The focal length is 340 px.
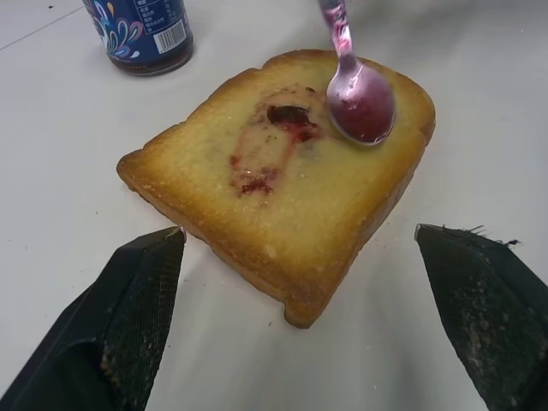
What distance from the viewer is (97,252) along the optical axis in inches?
5.76

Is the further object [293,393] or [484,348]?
[293,393]

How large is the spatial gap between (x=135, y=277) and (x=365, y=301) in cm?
8.9

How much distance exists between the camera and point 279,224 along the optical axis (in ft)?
0.414

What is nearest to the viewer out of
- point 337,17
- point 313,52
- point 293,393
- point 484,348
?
point 484,348

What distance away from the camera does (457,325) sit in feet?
0.266

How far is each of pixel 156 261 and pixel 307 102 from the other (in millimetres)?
117

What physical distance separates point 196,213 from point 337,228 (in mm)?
55

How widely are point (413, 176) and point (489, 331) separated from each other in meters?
0.104

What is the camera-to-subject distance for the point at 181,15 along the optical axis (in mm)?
207

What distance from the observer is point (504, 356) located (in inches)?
2.58

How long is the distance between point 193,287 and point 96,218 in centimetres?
6.1

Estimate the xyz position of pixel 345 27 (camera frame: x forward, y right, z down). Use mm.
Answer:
(143, 31, -77)

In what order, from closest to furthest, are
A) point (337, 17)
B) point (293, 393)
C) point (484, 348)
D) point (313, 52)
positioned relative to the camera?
point (484, 348) < point (293, 393) < point (337, 17) < point (313, 52)

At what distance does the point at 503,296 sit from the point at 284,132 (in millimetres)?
111

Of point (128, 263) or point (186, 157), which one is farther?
point (186, 157)

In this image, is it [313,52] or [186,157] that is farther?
[313,52]

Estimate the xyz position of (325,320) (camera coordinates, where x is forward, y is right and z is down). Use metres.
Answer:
(0.125, 0.020, 0.042)

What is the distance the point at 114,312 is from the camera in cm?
6.1

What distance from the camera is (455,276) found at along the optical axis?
82mm

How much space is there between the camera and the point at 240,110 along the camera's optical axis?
0.164m

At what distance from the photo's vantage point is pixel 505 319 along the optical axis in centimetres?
6.5

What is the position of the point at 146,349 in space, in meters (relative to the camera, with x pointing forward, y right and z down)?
(0.073, -0.027, 0.031)
